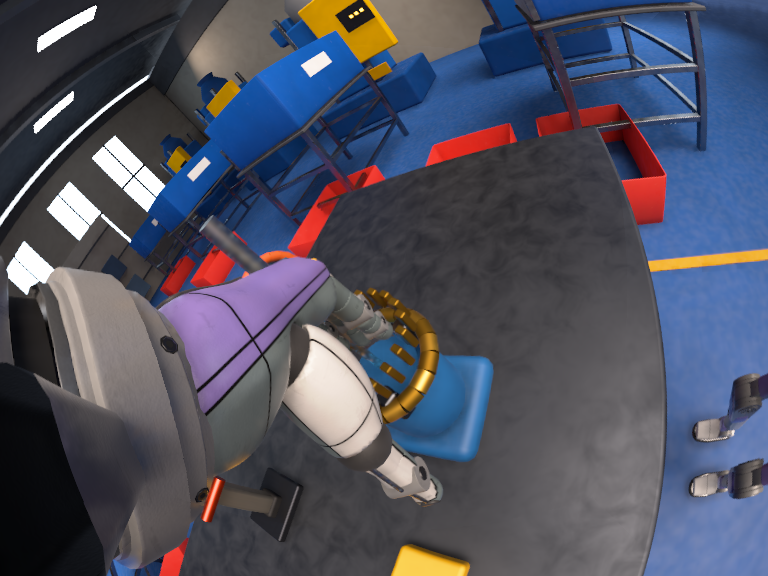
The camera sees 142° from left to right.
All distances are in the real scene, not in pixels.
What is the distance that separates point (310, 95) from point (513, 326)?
245.7cm

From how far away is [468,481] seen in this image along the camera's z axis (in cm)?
36.6

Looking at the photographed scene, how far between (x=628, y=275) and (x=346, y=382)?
0.514 metres

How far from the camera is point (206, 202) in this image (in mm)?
7523

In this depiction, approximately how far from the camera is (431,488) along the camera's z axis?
12.3 centimetres

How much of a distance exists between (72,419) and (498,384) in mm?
485

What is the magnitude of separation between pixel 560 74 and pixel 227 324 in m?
1.906

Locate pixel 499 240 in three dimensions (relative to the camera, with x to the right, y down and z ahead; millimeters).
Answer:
(237, -97, 600)

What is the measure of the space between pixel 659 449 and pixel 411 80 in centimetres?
465.1

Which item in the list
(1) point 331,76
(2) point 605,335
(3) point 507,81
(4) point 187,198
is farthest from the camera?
(4) point 187,198

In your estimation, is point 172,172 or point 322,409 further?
point 172,172

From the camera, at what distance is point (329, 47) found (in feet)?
7.637

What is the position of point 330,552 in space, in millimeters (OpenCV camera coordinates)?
(-90, 447, 384)

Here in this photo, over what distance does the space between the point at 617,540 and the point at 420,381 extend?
1.100 feet

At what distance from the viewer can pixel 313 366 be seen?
85 mm

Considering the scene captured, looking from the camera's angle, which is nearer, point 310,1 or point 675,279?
point 675,279

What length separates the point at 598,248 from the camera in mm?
456

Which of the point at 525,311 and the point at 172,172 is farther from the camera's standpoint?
the point at 172,172

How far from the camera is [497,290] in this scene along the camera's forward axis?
1.755 feet

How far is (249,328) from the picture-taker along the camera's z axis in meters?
0.069

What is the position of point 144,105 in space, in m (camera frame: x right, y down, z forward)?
(-8.565, -6.527, 7.340)

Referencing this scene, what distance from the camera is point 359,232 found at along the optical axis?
3.025ft

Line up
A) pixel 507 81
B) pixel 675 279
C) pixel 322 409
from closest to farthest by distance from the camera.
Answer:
pixel 322 409, pixel 675 279, pixel 507 81
